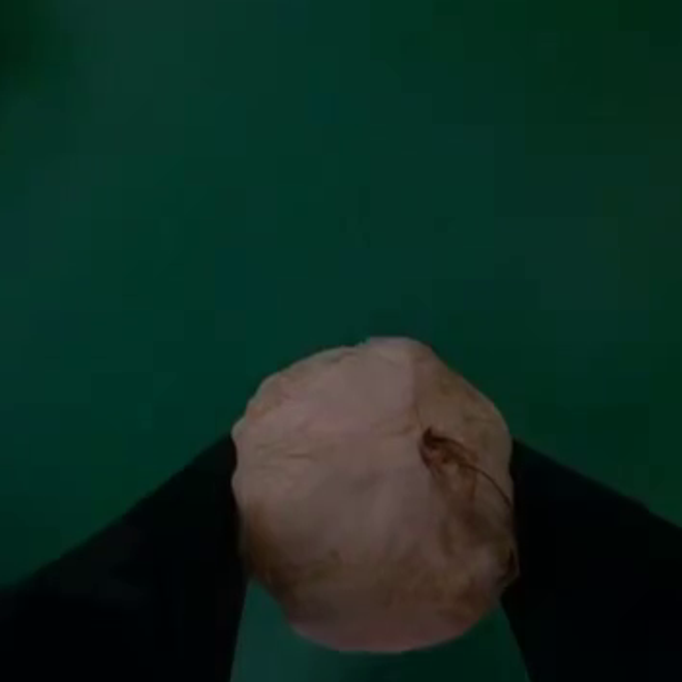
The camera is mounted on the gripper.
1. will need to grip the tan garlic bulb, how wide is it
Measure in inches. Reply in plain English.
1.5 in, roughly.
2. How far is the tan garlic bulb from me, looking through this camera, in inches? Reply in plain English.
Depth: 3.1 in.
